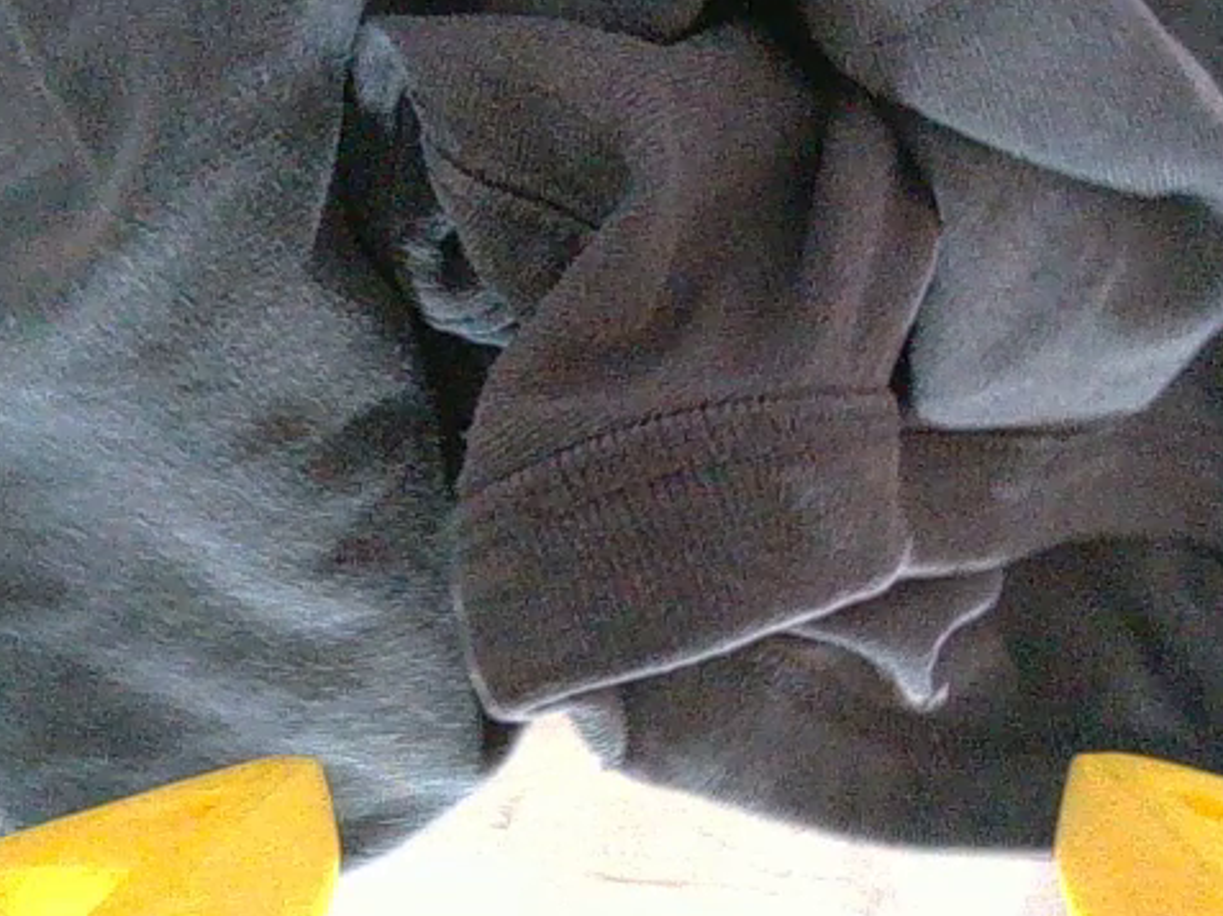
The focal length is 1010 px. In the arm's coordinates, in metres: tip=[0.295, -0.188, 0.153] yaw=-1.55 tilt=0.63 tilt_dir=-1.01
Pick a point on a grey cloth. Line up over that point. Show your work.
Grey cloth: at (773, 296)
Spot straight below the gripper: (576, 714)
Offset right in the image ≈ 0.028 m
Offset up in the image ≈ 0.046 m
Image right, in the arm's axes = (cos(yaw), sin(yaw)) = (cos(-1.55), sin(-1.55)) = (0.021, -1.000)
Image up, in the arm's axes = (-sin(yaw), cos(yaw)) = (1.000, 0.021)
Move = offset right × image right + offset up × image up = 0.028 × (0.021, -1.000) + 0.046 × (1.000, 0.021) = (0.047, -0.027) m
Goal = tip + move = (0.295, -0.188) + (0.047, -0.027) = (0.342, -0.215) m
Length of the move = √(0.047² + (-0.027)²) = 0.054 m
Lined up before moving (within 0.02 m)? 0.054 ≥ 0.02, so no
